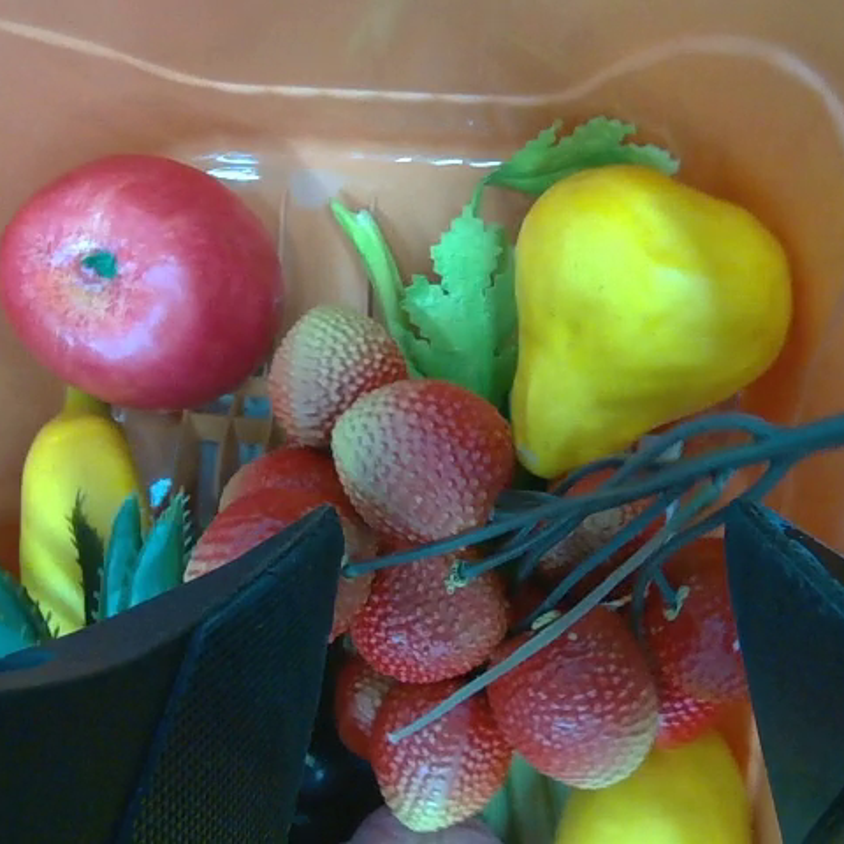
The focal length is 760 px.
### If your eyes travel down the frame, which of the long yellow fruit near [78, 465] or the red apple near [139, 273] is the final one they meet? Format: JSON
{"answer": "the long yellow fruit"}

### If the camera swivels sideways, in which direction, left or right, is the red apple lost before it is ever centred? Format: JSON
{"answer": "right"}

### Which side edge, right or left, could the red apple reach only after the longer sideways trip? Format: JSON
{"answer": "right"}

